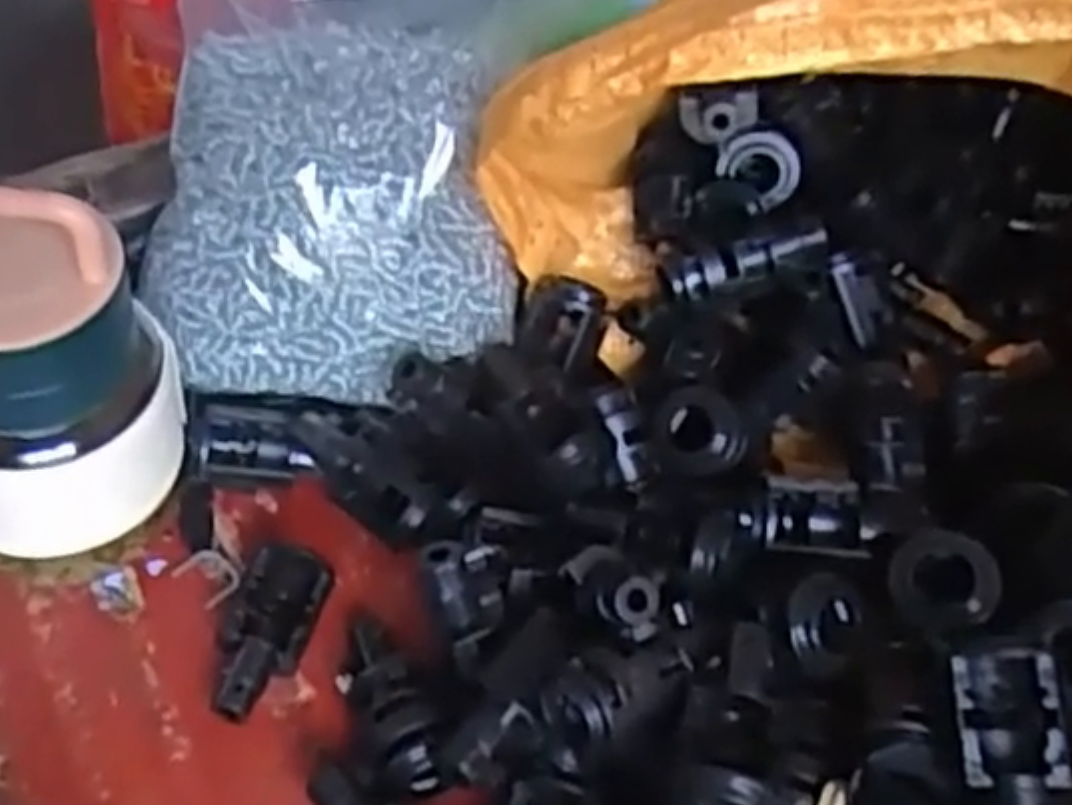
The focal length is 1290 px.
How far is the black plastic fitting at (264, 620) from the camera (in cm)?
38.3
